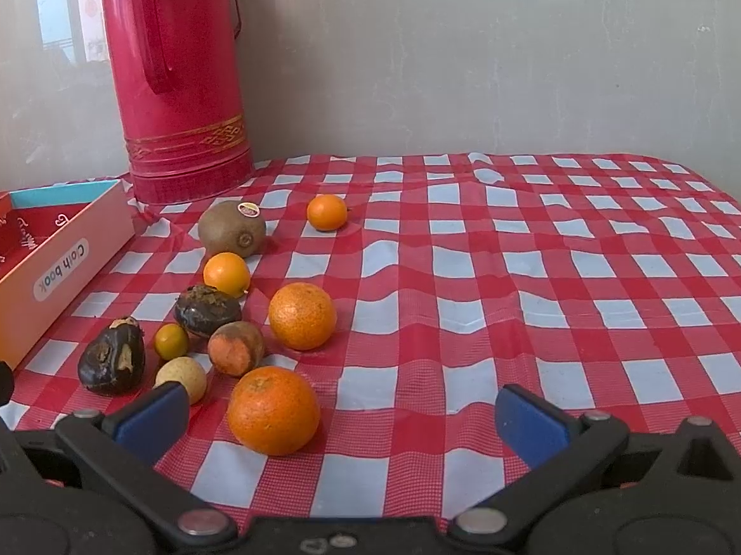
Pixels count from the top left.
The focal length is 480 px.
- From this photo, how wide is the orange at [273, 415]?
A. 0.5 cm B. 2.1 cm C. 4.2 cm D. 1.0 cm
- C.
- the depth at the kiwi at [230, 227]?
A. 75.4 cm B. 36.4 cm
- B.
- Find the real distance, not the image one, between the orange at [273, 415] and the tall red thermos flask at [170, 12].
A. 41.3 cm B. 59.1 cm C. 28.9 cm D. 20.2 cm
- A.
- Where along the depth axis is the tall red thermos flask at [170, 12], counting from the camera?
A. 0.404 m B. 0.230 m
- A.
